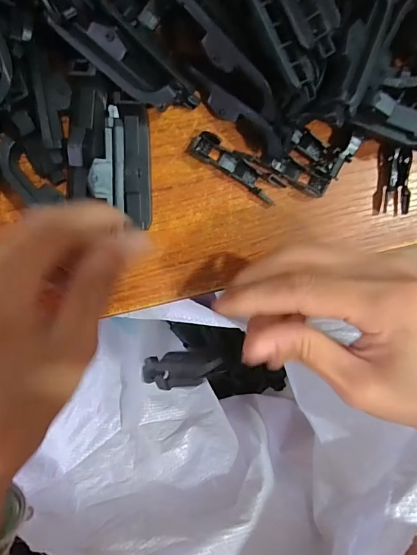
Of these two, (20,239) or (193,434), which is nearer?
(20,239)

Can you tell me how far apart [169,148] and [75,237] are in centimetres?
9.6

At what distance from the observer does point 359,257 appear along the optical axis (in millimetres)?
168

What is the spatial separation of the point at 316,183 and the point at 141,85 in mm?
108

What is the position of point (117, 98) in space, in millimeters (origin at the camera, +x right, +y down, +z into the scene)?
(-46, -91, 195)

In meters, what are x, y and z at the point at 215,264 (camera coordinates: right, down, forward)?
(0.004, -0.008, 0.224)

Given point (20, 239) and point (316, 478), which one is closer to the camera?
point (20, 239)

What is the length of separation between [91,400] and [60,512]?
0.328 ft

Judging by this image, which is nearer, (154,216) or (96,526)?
(154,216)

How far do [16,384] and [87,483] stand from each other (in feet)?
0.75

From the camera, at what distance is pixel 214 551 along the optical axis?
236 millimetres

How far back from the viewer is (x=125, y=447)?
34.8 cm

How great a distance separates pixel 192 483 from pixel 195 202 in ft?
0.75

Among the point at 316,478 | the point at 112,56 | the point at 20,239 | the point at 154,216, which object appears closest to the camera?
the point at 20,239

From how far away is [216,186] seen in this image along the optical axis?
22.0 cm

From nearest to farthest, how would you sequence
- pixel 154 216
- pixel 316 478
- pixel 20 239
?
pixel 20 239 < pixel 154 216 < pixel 316 478

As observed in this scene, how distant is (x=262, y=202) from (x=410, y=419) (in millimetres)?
131

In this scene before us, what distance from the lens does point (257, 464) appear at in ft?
0.97

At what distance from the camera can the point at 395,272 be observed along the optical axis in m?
0.15

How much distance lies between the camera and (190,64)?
0.660 feet

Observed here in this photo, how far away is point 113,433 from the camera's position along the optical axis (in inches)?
14.13

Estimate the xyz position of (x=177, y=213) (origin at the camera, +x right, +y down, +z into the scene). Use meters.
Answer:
(-0.018, -0.037, 0.221)

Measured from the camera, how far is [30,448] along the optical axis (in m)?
0.15
